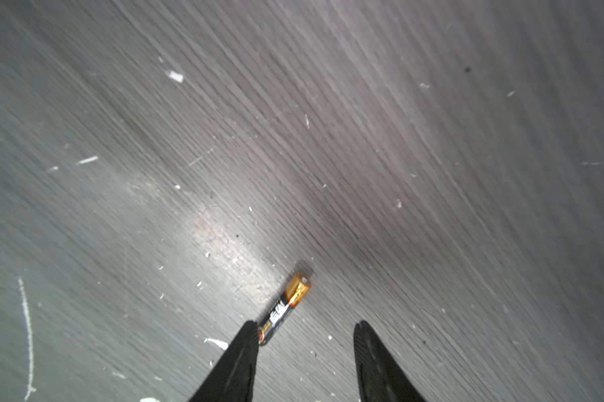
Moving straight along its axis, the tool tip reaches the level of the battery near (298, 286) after 2.7 centimetres.
